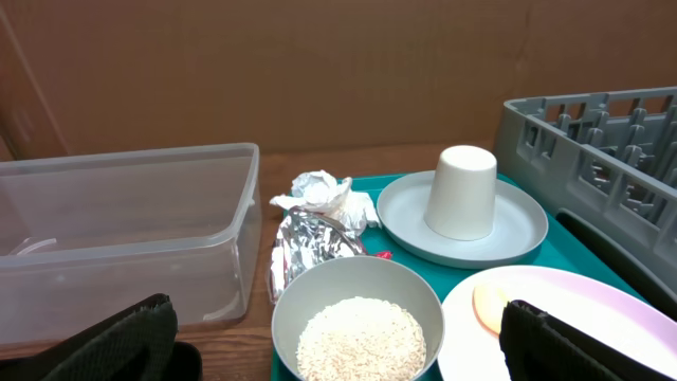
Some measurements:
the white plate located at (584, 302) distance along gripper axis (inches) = 5.6
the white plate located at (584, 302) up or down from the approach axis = down
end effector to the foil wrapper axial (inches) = 7.9
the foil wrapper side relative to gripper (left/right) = left
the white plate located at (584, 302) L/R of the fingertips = right
